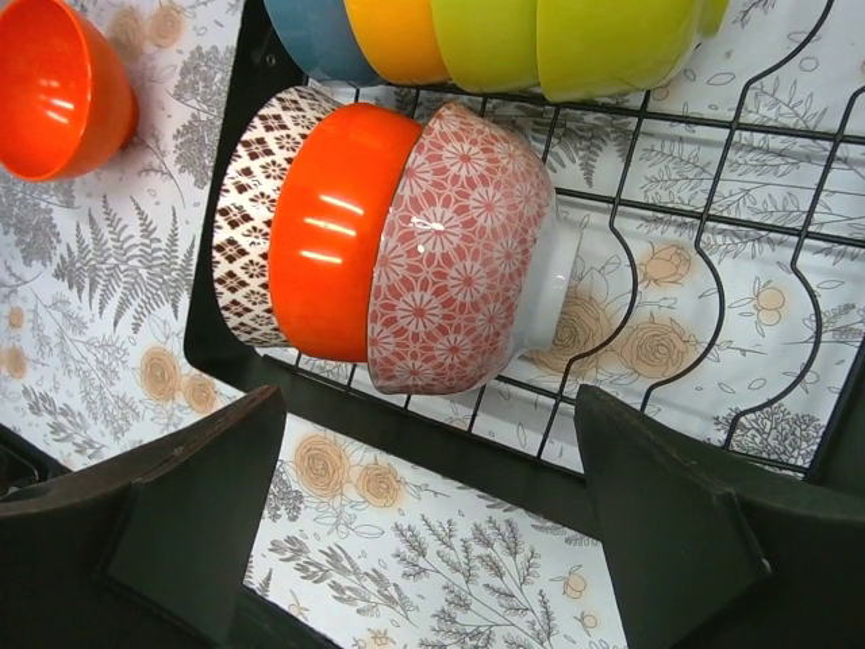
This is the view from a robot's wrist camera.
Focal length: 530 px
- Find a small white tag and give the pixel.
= Not in the image
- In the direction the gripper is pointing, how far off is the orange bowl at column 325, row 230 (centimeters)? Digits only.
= 6.2
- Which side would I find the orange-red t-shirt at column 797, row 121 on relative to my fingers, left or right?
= Not in the image
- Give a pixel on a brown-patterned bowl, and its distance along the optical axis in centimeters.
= column 256, row 202, 18.6 centimetres
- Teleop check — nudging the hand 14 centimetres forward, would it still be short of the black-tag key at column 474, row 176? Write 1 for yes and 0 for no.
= No black-tag key in view
